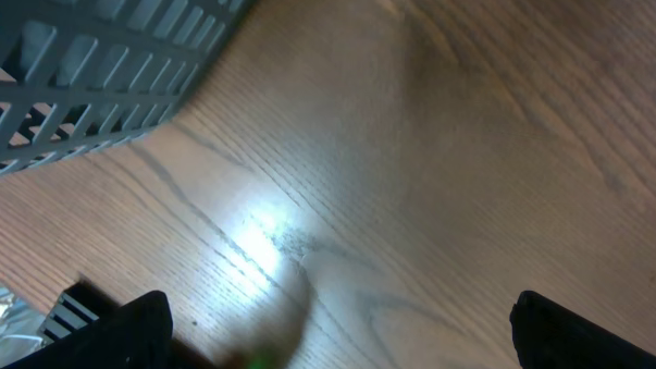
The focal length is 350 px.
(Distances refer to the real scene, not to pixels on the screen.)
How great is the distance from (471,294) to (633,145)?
18.7 cm

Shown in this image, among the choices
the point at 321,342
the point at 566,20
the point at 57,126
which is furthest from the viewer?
the point at 321,342

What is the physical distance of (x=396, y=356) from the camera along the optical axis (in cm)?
34.5

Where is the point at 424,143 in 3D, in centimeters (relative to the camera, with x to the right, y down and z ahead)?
(8.5, -3.6, 30.6)

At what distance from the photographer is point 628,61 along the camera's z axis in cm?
27.7

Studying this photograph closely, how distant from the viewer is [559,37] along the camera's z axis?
0.28m

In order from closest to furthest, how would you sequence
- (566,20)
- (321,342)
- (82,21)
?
(82,21) → (566,20) → (321,342)

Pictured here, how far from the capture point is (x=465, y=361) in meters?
0.34

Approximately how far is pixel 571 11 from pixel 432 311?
28.3 cm

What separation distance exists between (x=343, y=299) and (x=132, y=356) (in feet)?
0.89

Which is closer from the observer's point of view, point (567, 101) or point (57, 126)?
point (57, 126)

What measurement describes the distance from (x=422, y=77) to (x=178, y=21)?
7.47 inches

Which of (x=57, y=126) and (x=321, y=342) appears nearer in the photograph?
(x=57, y=126)

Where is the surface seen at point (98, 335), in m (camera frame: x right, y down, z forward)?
(-0.048, 0.032, 0.074)

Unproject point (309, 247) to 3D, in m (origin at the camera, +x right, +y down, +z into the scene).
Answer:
(-0.017, 0.060, 0.335)

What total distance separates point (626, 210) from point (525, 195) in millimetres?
87

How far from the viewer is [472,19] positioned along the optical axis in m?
0.28

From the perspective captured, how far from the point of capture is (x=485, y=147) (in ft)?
0.99

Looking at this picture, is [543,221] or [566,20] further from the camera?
[543,221]

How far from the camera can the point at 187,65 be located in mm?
255

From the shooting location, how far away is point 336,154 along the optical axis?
31.6cm

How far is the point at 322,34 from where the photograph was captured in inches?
11.80

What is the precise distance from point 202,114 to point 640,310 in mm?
437
